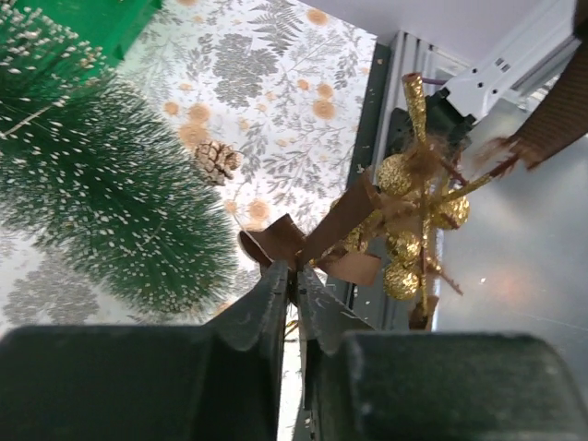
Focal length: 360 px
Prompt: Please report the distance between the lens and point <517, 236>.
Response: 61.3 centimeters

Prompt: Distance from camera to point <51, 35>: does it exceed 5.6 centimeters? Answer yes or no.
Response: Yes

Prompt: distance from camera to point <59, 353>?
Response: 3.2 centimeters

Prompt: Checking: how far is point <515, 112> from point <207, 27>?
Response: 62.9 centimeters

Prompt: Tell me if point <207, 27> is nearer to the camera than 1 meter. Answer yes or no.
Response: Yes

